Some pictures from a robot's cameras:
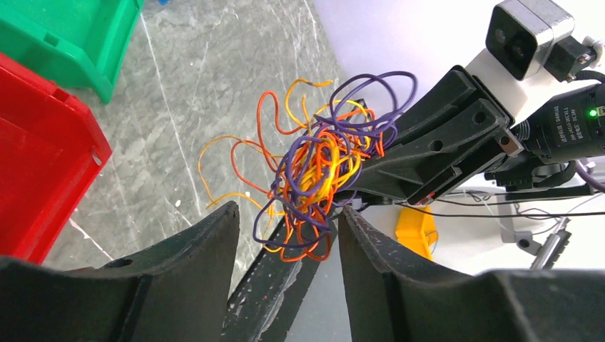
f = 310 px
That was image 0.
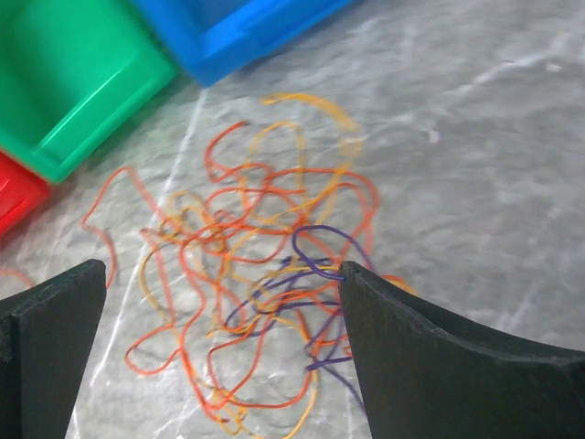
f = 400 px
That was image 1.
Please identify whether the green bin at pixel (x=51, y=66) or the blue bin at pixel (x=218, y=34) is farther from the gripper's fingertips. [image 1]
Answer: The green bin
